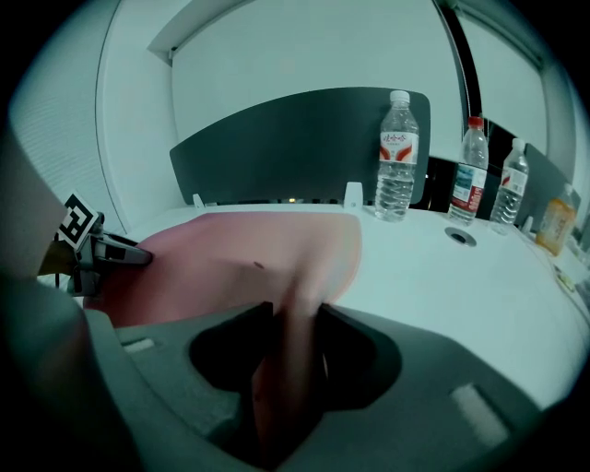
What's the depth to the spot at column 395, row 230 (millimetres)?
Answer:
202 mm
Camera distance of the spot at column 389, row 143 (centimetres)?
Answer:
17 cm
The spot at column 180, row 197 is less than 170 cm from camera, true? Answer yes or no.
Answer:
Yes
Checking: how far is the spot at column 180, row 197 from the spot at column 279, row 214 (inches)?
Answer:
31 in
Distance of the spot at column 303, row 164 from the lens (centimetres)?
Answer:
29 cm
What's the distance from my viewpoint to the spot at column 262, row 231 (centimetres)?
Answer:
20 cm
